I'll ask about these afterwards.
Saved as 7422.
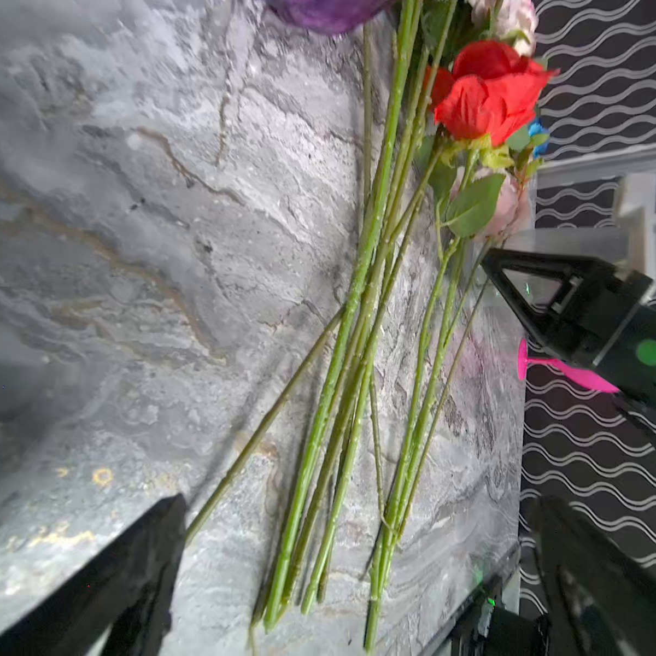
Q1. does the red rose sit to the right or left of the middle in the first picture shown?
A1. Right

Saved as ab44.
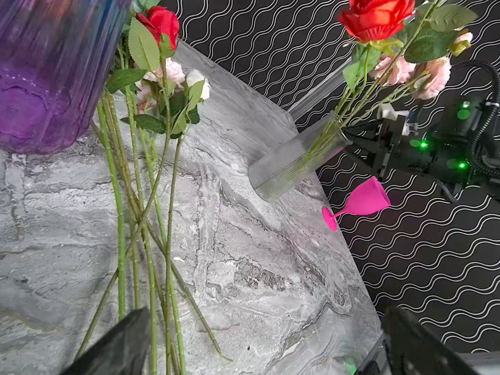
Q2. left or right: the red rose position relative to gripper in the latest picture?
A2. Right

